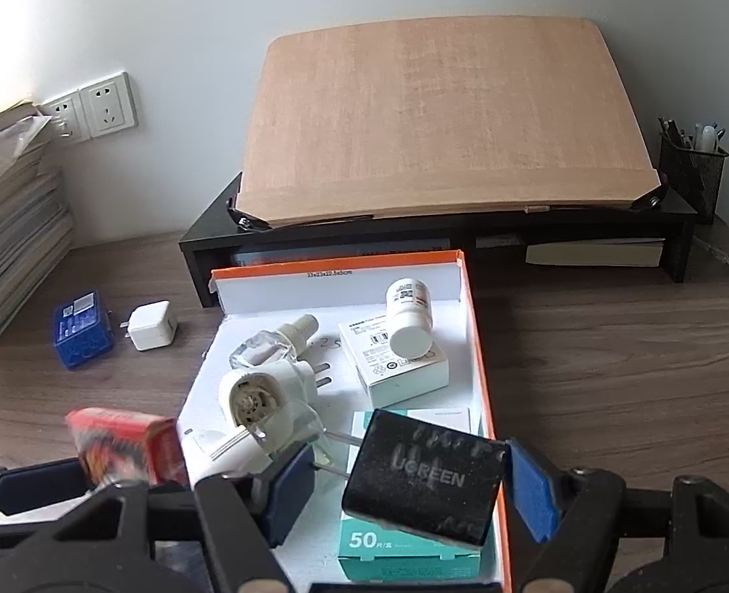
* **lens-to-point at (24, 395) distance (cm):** 40.2
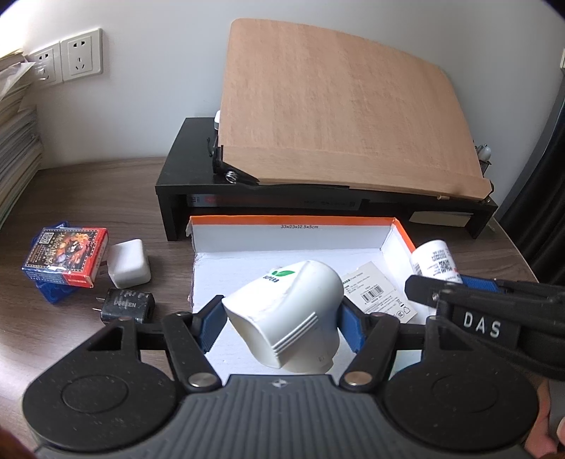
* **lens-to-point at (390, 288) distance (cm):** 23.9
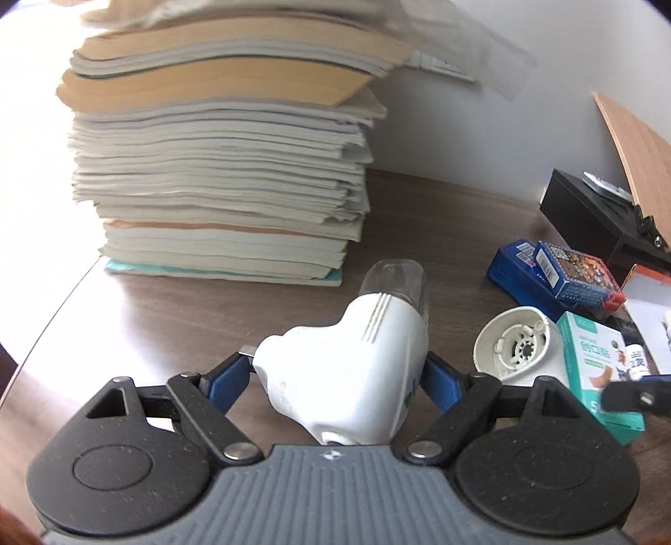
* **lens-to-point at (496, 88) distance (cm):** 13.4
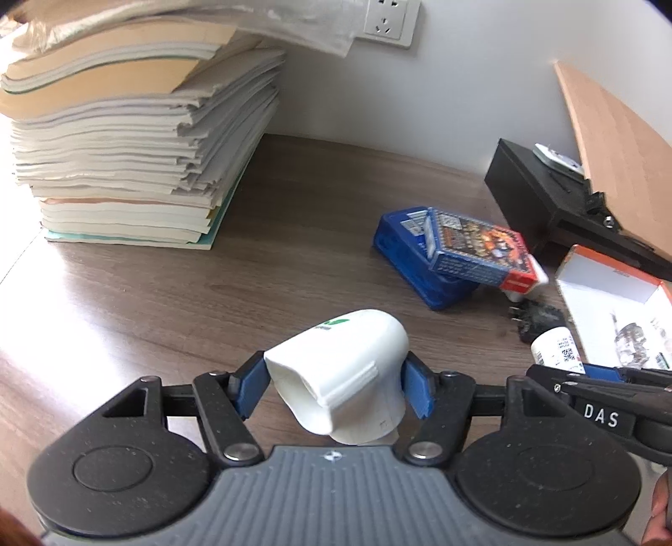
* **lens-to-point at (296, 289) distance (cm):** 23.0
